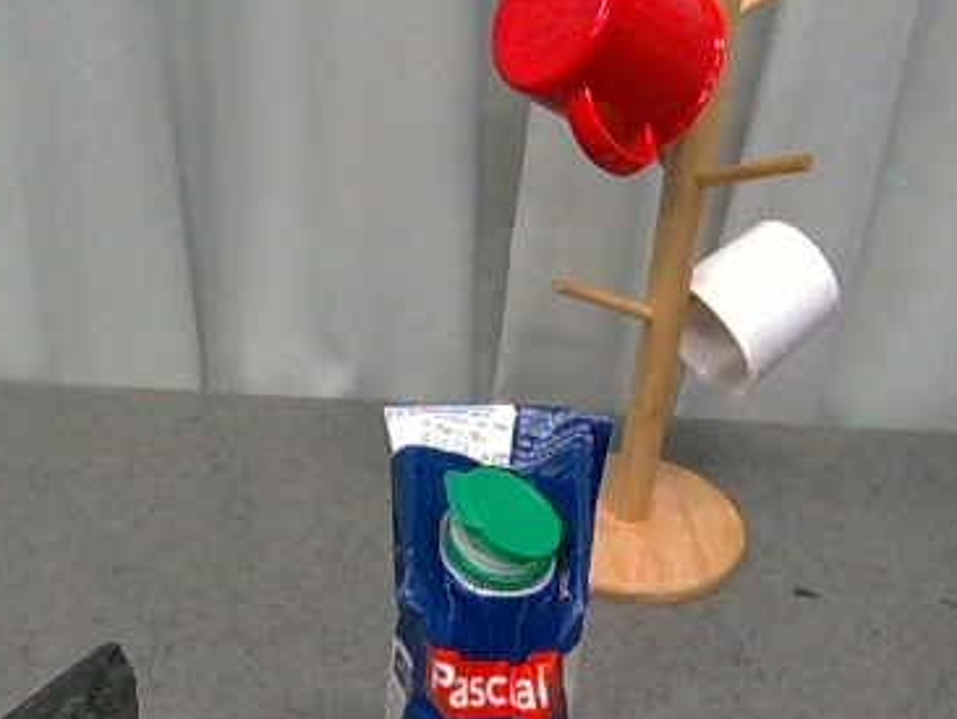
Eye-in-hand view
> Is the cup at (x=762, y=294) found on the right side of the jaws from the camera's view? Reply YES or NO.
YES
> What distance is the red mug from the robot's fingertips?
Approximately 13.4 inches
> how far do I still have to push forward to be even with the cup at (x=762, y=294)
Approximately 16.3 inches
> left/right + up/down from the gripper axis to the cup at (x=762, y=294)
5.3 inches to the right, 4.1 inches down
